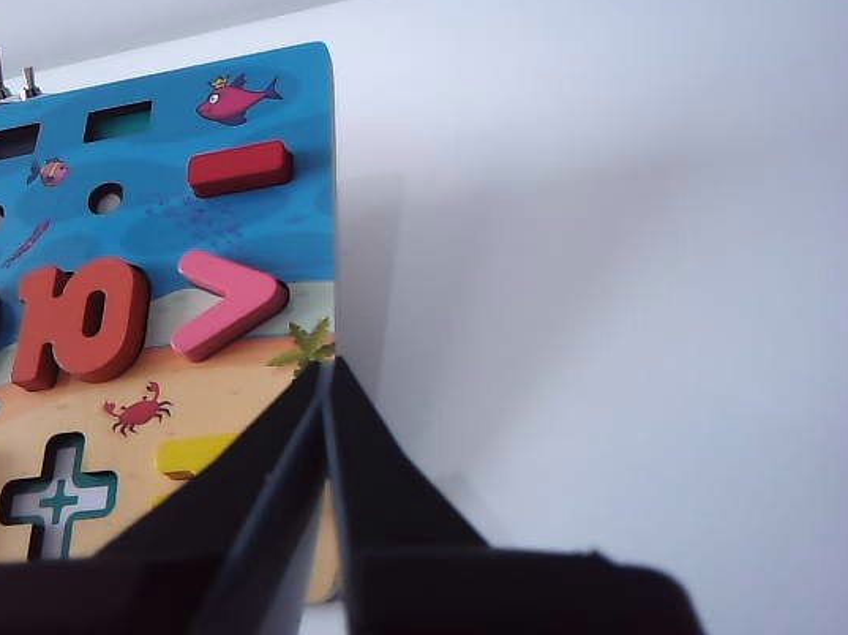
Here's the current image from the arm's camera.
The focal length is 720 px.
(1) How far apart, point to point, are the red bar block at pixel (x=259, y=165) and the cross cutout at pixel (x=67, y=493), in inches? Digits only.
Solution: 4.3
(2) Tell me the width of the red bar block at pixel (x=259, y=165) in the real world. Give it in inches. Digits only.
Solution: 0.5
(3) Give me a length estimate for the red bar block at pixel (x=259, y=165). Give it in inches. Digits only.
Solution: 1.3
